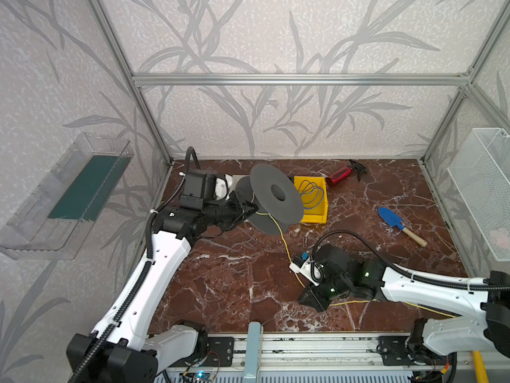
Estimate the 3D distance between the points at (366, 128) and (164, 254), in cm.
96.5
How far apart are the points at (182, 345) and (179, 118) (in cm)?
83.1
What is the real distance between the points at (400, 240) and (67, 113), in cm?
109.5
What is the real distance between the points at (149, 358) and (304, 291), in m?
0.397
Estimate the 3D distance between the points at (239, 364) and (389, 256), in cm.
57.9
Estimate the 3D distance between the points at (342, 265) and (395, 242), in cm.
45.1
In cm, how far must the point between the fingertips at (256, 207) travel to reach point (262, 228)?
6.2
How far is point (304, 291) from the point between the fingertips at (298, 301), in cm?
6.3
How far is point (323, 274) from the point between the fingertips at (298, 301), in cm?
10.8
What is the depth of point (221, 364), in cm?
72.7
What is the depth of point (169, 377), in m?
0.712
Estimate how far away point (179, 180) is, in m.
1.165
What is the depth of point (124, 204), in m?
0.966
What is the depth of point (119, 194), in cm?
93.5
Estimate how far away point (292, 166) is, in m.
1.214
